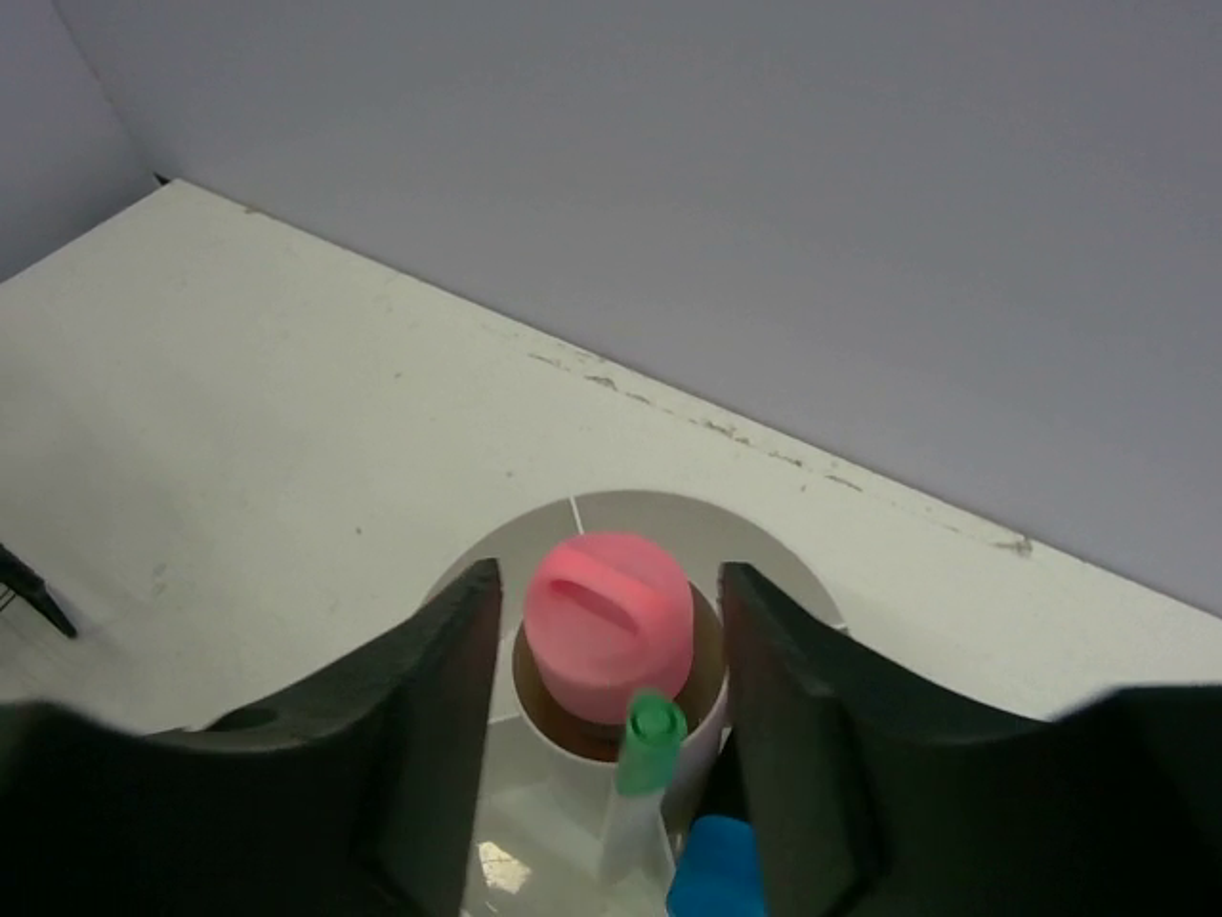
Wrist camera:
Operator: Looking at the picture, what's the actual width of the glossy pink cap near (608, 610)? I need it in centimeters. Leave out the unit.
Robot: 3.9
Operator: Estimate the real-world distance between the glossy pink cap near (608, 610) and the green cap near (655, 730). I need it in centimeters. Leave out the unit.
Robot: 2.9
Operator: Along the viewing direction, how far away is the green cap near (655, 730)? I need it in centimeters. Leave out the unit.
Robot: 15.7
